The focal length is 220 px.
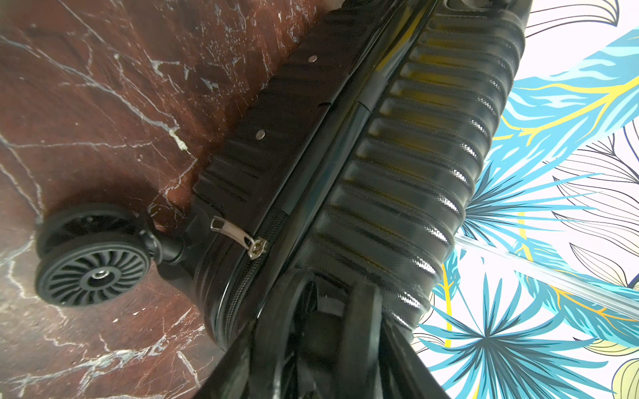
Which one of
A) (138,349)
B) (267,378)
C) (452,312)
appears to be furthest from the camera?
(452,312)

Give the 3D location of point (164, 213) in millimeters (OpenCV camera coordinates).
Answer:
(-143, 13, 207)

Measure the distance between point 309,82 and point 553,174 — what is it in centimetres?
61.1

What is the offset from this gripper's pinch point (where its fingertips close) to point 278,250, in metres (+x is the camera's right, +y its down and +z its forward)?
(-0.026, -0.020, 0.047)

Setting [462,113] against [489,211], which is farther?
[489,211]

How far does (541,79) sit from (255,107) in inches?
19.67

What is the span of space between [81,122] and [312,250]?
0.551 feet

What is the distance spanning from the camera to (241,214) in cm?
16.2

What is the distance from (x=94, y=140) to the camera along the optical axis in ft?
0.497

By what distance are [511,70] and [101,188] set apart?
0.319 meters

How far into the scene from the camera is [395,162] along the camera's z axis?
0.498 ft

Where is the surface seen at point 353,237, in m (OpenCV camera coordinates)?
(0.022, 0.023, 0.140)

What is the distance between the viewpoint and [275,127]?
0.191 m

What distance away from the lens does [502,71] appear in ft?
0.551

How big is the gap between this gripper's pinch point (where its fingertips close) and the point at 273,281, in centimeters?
5.1

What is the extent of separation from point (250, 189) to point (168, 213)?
0.099m

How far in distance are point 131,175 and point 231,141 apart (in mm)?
81

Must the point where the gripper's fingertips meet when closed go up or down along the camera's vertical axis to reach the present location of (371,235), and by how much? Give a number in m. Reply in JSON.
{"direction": "up", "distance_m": 0.029}

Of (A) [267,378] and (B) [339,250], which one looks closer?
(A) [267,378]

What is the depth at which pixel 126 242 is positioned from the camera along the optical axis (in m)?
0.144

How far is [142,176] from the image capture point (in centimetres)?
18.3

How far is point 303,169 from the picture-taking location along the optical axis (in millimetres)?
156

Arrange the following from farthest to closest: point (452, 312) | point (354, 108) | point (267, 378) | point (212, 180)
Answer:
point (452, 312), point (212, 180), point (354, 108), point (267, 378)

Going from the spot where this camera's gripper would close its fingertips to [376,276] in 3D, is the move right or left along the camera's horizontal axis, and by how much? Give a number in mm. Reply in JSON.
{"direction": "right", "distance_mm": 33}

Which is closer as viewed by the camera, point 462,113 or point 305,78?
point 462,113

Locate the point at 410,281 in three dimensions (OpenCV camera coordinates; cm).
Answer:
(5.3, 4.5, 12.9)

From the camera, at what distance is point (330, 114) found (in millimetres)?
168
